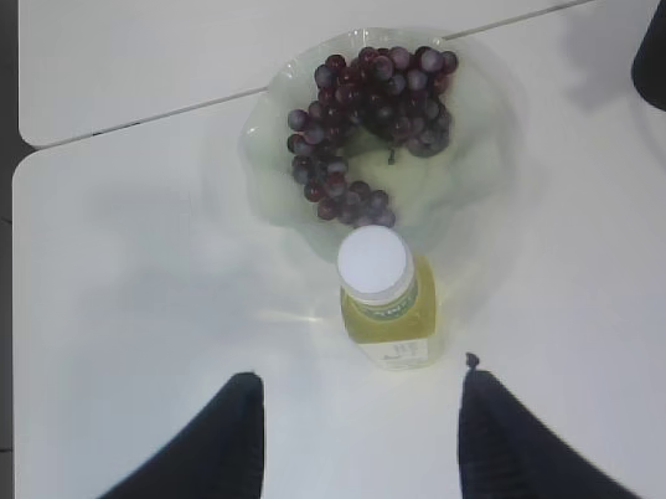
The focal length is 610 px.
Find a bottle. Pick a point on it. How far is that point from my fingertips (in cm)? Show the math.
Where the fingertips would meet: at (361, 416), depth ~ 12.0 cm
Bottle: at (388, 293), depth ~ 32.2 cm
Forward = object depth - fingertip depth = 32.2 - 12.0 = 20.2 cm
Right of the fingertips ~ 1.8 cm
Down from the fingertips ~ -1.2 cm
Distance = sqrt(forward**2 + right**2 + down**2) = sqrt(20.2**2 + 1.8**2 + (-1.2)**2) = 20.3 cm
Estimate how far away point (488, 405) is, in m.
0.101
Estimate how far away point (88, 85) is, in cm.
65.7
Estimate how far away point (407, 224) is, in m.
0.541
